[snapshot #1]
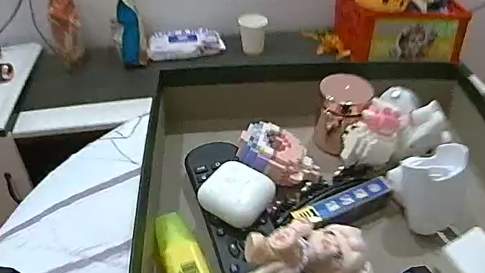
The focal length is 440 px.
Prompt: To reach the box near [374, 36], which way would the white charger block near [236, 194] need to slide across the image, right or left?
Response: Right

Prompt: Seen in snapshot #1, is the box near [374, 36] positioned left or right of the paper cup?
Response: Right

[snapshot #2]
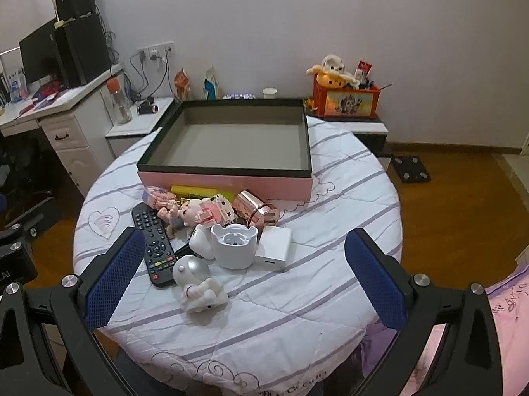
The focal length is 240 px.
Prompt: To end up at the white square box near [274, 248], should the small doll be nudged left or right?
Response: Right

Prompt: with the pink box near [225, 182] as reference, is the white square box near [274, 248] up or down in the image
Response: Down

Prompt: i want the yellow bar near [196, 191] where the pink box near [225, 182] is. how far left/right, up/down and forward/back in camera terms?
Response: Right: 47 millimeters, up: 15 millimeters, back: 10 millimeters

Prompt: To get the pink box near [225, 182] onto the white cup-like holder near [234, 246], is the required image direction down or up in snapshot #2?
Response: Down

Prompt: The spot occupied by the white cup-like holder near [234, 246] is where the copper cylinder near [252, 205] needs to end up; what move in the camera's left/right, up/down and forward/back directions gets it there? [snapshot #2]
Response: Left: 22 millimeters, down: 39 millimeters, back: 52 millimeters

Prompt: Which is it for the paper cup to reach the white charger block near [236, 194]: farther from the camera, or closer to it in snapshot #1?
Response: Closer

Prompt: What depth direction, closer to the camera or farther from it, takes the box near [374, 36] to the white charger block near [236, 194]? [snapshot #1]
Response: Closer

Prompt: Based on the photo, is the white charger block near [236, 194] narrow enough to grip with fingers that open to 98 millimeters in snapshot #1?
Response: Yes

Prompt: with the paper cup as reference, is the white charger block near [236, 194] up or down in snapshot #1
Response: Down

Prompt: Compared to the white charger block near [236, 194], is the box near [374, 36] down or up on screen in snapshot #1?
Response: Up

